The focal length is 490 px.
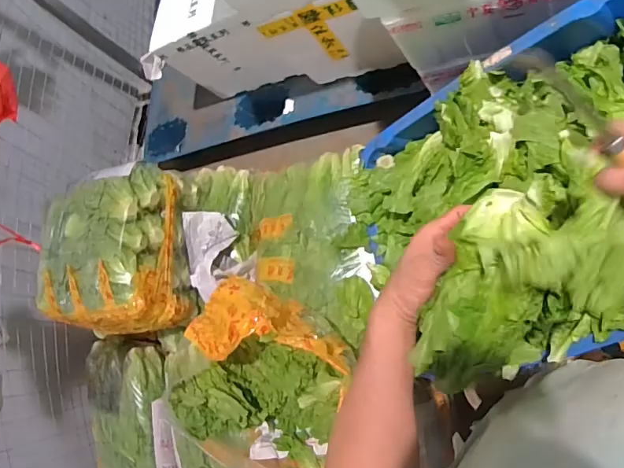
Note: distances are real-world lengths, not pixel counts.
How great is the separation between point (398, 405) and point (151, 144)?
1908 mm

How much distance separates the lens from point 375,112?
1489 millimetres

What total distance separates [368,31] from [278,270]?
2.284 ft

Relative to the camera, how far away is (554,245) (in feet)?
1.147

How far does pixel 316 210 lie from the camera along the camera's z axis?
1163 millimetres

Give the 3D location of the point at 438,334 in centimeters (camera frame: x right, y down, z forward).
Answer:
(11.0, 9.1, 41.9)

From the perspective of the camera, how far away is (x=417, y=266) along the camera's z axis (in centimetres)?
42.9

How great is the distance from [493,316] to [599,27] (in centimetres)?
51.2

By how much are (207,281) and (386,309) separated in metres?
0.899

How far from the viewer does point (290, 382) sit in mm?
1027

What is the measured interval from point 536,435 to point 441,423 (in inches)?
31.43

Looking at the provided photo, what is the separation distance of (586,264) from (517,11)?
0.552m

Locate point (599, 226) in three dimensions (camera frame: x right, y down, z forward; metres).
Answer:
(0.240, -0.004, 0.356)

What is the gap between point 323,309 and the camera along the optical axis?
42.64 inches

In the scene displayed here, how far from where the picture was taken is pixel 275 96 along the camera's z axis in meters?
1.697

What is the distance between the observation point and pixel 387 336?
17.76 inches

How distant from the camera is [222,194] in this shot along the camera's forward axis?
1331 millimetres

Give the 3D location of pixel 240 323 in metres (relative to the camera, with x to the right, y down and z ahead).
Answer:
(-0.129, 0.149, 0.819)
